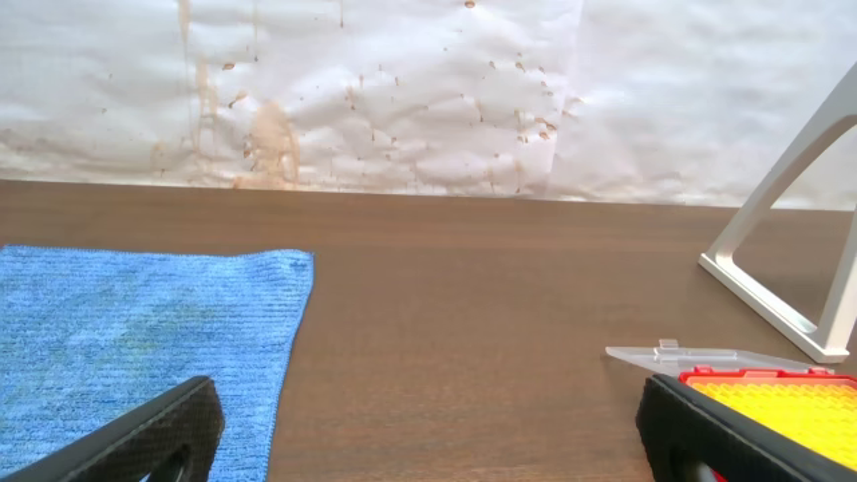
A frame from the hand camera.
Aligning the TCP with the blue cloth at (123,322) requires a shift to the left.
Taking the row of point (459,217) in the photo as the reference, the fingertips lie below it.
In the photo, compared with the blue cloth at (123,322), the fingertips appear lower.
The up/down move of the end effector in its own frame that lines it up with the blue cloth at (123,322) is 13.0 cm down.
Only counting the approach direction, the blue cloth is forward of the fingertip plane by 18.6 cm.
